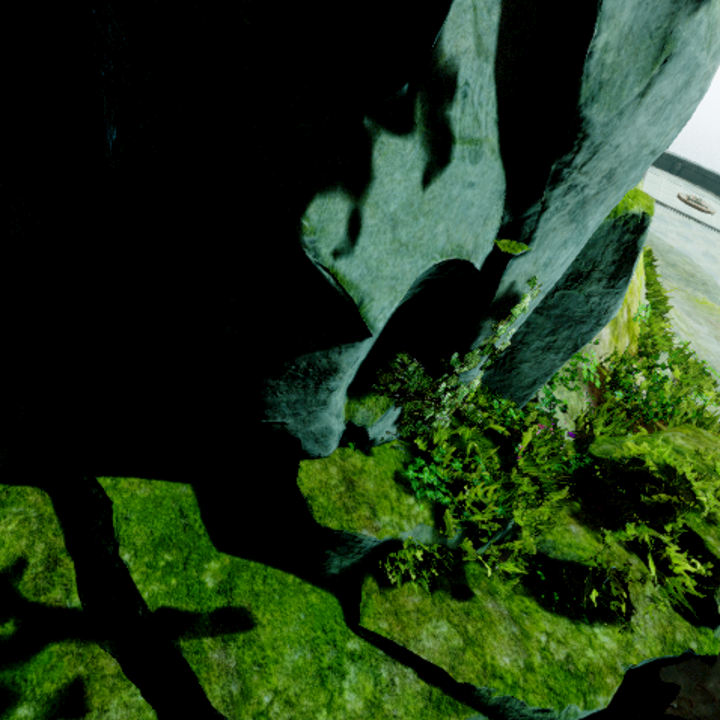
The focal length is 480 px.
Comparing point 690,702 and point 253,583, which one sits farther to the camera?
point 690,702

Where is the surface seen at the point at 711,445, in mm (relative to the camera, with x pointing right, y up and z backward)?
(4980, -1247, -7054)

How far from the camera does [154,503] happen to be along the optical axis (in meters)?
4.92

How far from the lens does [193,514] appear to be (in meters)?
4.97

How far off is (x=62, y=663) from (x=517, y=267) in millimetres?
5306

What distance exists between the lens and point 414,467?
5.15m

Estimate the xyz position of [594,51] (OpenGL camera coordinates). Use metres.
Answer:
(1.50, 1.98, -3.39)

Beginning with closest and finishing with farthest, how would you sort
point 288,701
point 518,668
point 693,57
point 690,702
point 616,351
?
point 693,57
point 288,701
point 518,668
point 690,702
point 616,351

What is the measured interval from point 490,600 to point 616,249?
405 cm

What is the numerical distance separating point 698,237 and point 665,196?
4.26 m

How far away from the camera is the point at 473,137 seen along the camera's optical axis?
351cm

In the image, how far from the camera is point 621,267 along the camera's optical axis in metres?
5.63

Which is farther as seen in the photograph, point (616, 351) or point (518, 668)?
point (616, 351)

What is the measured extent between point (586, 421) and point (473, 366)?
3.67 metres

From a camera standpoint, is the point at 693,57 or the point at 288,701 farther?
the point at 288,701

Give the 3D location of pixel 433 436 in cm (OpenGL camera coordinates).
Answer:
(85, -92, -570)

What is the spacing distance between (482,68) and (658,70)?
1281mm

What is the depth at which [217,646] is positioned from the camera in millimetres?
4156

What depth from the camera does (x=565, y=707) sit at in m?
4.47

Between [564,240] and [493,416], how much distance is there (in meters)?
2.45

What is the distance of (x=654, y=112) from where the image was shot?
394 cm

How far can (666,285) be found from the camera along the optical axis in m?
14.9

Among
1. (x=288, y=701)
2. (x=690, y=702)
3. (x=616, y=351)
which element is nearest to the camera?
(x=288, y=701)
